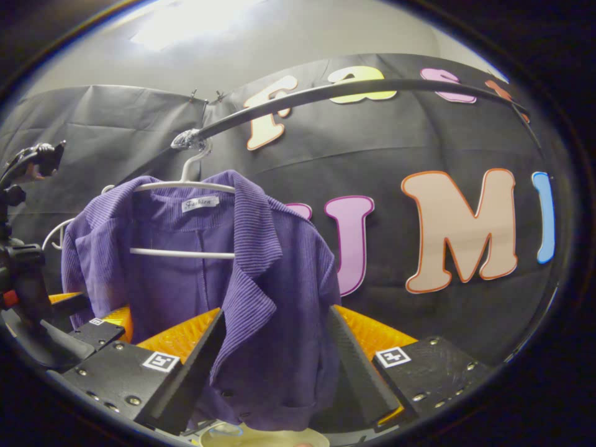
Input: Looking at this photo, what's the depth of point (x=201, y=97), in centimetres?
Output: 81.5 cm
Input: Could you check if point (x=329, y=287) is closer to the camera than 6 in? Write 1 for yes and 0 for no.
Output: 0
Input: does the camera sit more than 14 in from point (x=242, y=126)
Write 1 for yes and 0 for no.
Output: 1
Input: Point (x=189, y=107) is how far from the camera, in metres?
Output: 0.728 m
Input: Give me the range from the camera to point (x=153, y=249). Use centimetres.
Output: 19.1 cm
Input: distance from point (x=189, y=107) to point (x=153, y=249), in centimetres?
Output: 95.9 cm
